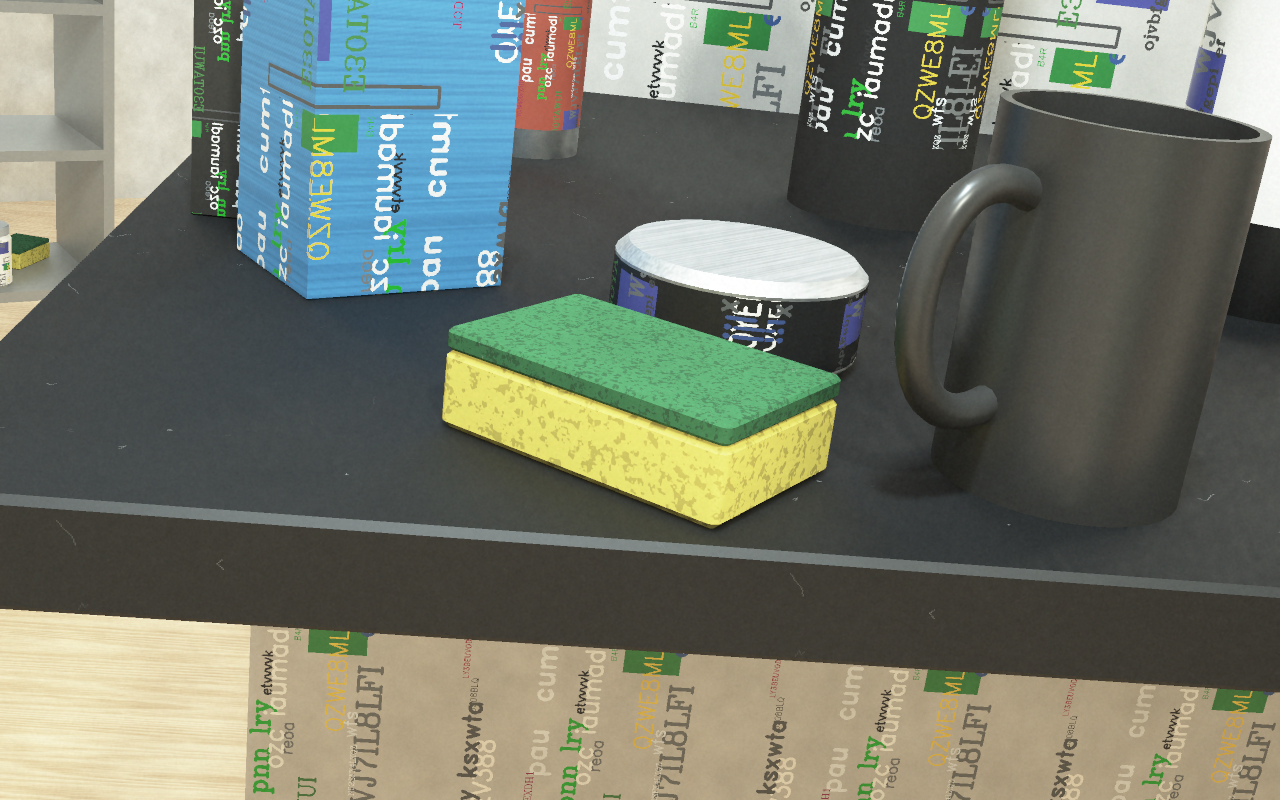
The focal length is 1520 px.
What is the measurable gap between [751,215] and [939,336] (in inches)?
7.00

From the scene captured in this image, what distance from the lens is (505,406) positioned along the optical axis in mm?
405

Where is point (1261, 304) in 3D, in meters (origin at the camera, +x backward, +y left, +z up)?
(-0.638, -0.260, 0.040)

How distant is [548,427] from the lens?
1.307ft

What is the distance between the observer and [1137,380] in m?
0.39

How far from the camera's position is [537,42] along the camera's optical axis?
763 millimetres

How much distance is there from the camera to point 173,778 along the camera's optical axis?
1588 mm

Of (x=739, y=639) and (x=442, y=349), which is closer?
(x=739, y=639)

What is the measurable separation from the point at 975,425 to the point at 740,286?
95 millimetres

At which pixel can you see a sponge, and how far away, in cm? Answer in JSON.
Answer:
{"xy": [641, 405], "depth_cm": 37.9}

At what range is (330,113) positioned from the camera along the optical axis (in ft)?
1.62

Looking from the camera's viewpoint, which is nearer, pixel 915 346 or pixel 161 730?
pixel 915 346

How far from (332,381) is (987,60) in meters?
0.40

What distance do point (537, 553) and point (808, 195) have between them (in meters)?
0.41

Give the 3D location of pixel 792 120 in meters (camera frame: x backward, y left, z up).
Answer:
(-1.002, -0.100, 0.184)

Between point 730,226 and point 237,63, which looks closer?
point 730,226

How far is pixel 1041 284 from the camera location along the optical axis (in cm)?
39.4

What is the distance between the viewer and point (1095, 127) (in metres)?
0.38

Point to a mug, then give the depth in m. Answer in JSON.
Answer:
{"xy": [1081, 303], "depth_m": 0.389}
